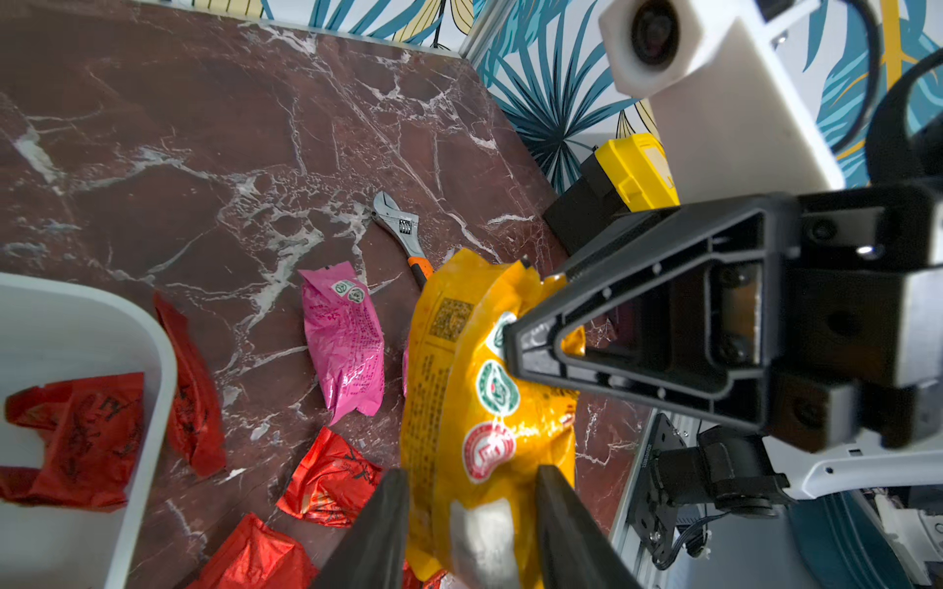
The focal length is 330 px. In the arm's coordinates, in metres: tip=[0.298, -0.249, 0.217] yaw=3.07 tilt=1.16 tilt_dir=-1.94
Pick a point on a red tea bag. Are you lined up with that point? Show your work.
Red tea bag: at (335, 479)
Spot straight below the gripper: (470, 479)
Offset right in the picture: about 0.010 m (measured in the arm's xy plane; from this camera angle, the point appears left of the landing spot)
Offset up in the picture: about 0.018 m
Picture right, in the arm's axes = (cos(yaw), sin(yaw)) = (cos(3.07), sin(3.07)) = (-0.997, 0.072)
Picture up, in the arm's axes = (-sin(yaw), cos(yaw)) = (-0.072, -0.997)
Move = offset right * picture right + offset up * picture up = 0.010 * (-0.997, 0.072) + 0.018 * (-0.072, -0.997) = (-0.011, -0.017) m
Goal = tip + move = (0.298, -0.249) + (-0.011, -0.017) = (0.287, -0.266) m
Length of the move = sqrt((-0.011)^2 + (-0.017)^2) = 0.02025 m
Lined up (within 0.02 m)? 0.02025 >= 0.02, so no
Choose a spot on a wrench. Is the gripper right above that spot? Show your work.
Wrench: at (401, 222)
Spot straight below the gripper: (470, 479)
Offset right in the picture: about 0.026 m (measured in the arm's xy plane; from this camera angle, the point appears left of the landing spot)
Offset up in the picture: about 0.267 m
Picture right, in the arm's axes = (cos(yaw), sin(yaw)) = (cos(3.07), sin(3.07)) = (-0.997, 0.072)
Picture up, in the arm's axes = (-sin(yaw), cos(yaw)) = (-0.072, -0.997)
Move = offset right * picture right + offset up * picture up = 0.026 * (-0.997, 0.072) + 0.267 * (-0.072, -0.997) = (-0.045, -0.264) m
Goal = tip + move = (0.298, -0.249) + (-0.045, -0.264) = (0.253, -0.513) m
Length of the move = sqrt((-0.045)^2 + (-0.264)^2) = 0.268 m
Lined up (within 0.02 m)? 0.268 >= 0.02, so no
